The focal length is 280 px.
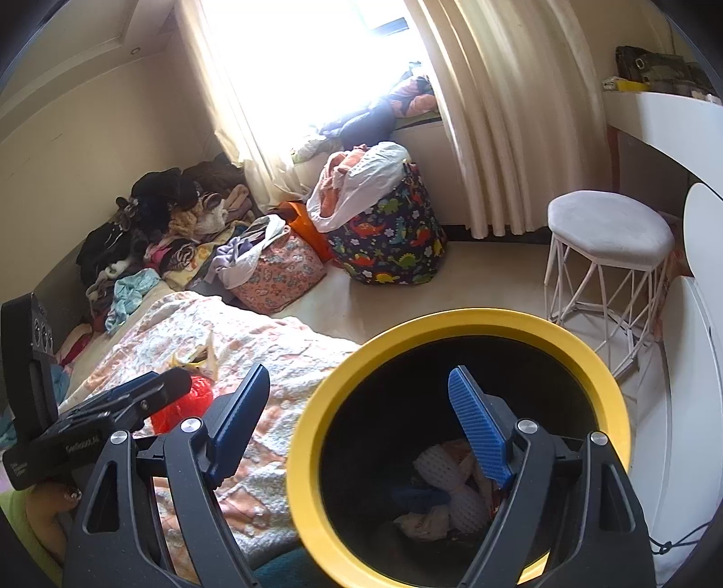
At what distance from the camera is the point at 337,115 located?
134.3 cm

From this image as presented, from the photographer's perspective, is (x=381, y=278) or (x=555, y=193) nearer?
(x=555, y=193)

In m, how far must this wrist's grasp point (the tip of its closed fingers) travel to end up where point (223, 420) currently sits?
0.068

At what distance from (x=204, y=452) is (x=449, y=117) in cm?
115.0

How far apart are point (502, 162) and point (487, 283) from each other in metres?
0.507

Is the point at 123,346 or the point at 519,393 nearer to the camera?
the point at 519,393

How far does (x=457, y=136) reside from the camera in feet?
2.922

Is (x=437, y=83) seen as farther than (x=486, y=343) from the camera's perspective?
Yes

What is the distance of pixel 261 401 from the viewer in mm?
108

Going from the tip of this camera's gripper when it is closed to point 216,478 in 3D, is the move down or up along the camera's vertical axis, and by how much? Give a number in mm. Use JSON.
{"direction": "down", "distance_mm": 18}

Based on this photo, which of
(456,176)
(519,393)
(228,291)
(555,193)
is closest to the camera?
(519,393)

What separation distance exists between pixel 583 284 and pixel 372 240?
32.24 inches

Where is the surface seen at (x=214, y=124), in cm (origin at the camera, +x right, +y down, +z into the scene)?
(-105.9, -126.9, 153.2)

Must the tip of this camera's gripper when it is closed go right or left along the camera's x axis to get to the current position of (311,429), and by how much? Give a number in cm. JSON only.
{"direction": "left", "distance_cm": 4.3}

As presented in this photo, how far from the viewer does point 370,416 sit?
271 millimetres

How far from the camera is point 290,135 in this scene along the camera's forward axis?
160.9 centimetres

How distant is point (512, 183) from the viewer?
0.924 meters

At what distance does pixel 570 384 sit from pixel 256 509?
31.2 centimetres

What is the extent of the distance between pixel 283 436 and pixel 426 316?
0.645 feet

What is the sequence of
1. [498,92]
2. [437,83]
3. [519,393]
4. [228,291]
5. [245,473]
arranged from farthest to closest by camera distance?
[228,291]
[437,83]
[498,92]
[519,393]
[245,473]

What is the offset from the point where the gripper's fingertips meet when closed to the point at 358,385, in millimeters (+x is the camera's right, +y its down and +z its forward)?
(-2, 49, 133)

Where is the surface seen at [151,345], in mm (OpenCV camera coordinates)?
(-513, 118, 535)

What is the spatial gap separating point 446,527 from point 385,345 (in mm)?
269

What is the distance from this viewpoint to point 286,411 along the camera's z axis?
279 mm

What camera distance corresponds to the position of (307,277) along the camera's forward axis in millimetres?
1545

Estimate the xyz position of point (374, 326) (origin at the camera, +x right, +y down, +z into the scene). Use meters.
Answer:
(0.063, 0.118, 1.140)

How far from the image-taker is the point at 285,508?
0.200 m
